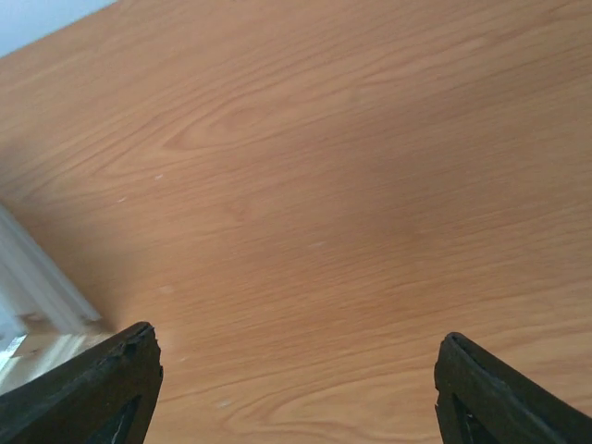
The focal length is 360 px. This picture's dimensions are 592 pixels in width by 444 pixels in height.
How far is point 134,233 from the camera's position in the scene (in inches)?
10.23

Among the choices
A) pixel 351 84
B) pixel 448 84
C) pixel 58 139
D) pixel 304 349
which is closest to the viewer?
pixel 304 349

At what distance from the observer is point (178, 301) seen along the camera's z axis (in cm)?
23.1

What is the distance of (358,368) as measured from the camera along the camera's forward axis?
18.6cm

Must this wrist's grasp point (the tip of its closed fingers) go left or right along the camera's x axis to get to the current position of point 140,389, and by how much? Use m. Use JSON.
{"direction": "left", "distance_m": 0.038}

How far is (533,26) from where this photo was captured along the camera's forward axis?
21.3 cm

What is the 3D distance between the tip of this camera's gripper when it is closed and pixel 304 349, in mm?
108

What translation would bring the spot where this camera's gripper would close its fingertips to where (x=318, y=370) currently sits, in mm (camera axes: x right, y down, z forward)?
(11, 47, 96)

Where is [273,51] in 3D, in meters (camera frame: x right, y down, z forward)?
(-0.017, -0.127, 0.272)

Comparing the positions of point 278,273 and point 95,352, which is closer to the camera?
point 95,352

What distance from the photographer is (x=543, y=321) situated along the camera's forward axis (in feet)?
0.548

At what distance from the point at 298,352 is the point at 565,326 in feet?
0.423

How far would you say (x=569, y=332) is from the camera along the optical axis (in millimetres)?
163

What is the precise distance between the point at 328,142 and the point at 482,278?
0.119 meters

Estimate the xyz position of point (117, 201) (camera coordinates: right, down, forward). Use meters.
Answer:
(-0.136, -0.015, 0.275)

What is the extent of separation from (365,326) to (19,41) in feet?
1.582

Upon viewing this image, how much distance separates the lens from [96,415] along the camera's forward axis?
6.9 centimetres

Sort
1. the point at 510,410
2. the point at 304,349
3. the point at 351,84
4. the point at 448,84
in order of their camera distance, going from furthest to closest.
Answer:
the point at 351,84 > the point at 448,84 > the point at 304,349 > the point at 510,410

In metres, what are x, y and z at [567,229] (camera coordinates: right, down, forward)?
(0.133, 0.005, 0.175)

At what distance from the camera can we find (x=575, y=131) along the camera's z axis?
0.188 metres

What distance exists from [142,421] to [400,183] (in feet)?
0.564

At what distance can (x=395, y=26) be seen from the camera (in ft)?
0.801

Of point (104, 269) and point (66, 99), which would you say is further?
point (66, 99)

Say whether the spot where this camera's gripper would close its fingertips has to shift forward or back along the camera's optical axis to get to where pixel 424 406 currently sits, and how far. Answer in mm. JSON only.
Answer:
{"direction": "forward", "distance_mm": 76}

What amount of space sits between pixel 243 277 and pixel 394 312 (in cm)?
9.1

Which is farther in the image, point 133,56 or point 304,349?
point 133,56

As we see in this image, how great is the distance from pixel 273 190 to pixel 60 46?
0.307 m
